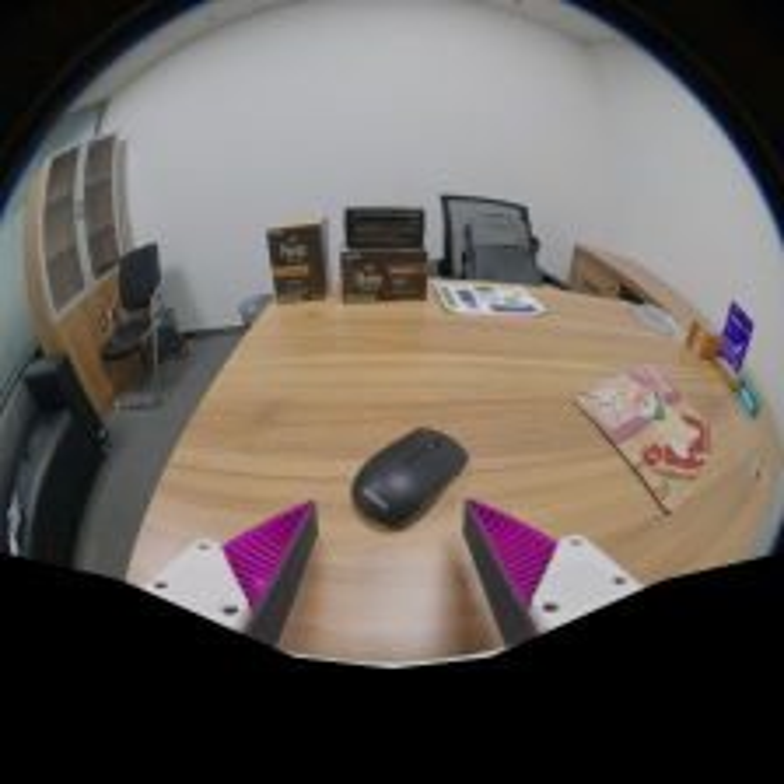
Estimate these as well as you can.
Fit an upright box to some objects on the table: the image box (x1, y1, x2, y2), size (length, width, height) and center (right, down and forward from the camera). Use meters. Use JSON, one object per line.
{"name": "black computer mouse", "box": [354, 427, 469, 528], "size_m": [0.097, 0.054, 0.030], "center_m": [0.015, 0.069, 0.242]}

